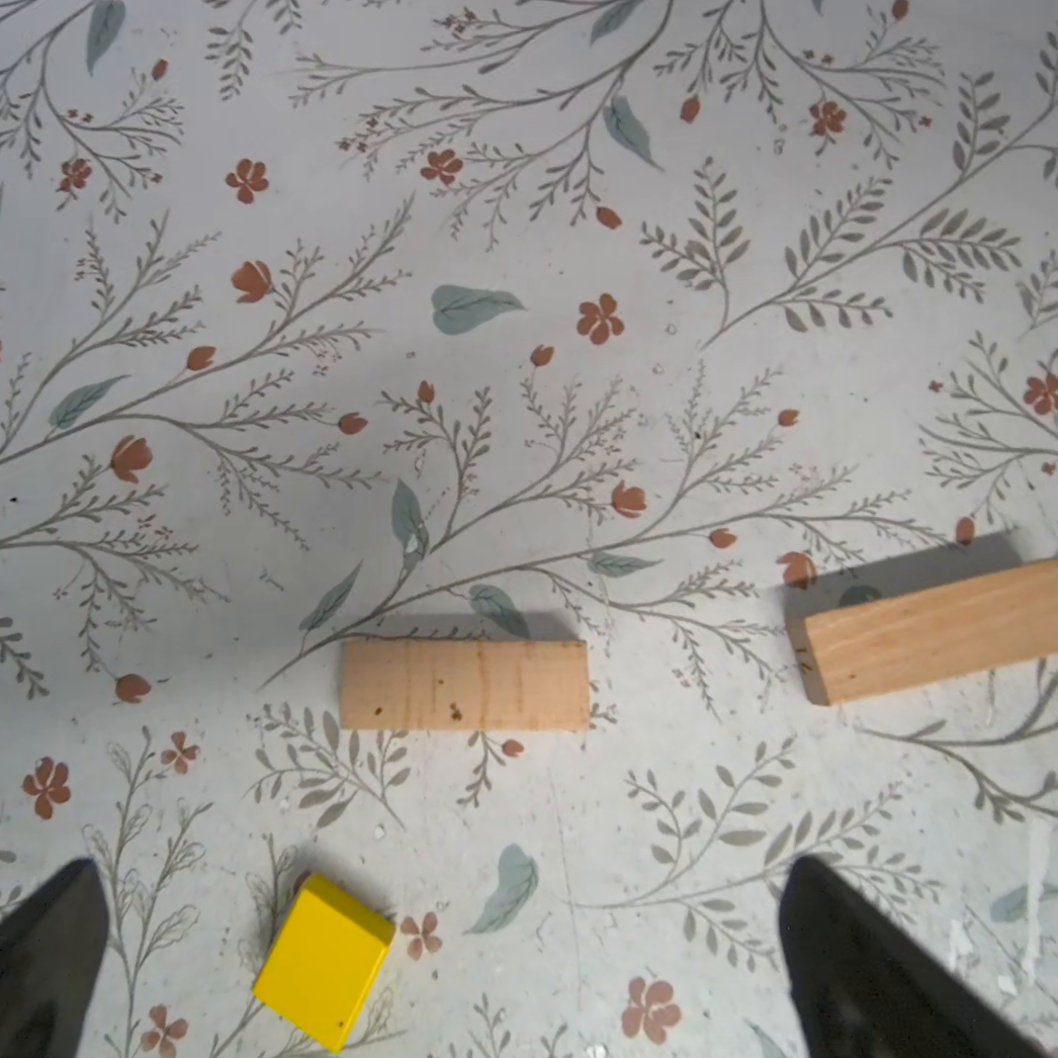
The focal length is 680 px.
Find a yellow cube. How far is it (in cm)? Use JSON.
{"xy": [329, 953], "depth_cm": 19.5}
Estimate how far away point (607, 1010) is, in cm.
19.8
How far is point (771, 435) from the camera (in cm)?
22.6
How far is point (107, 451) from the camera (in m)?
0.25
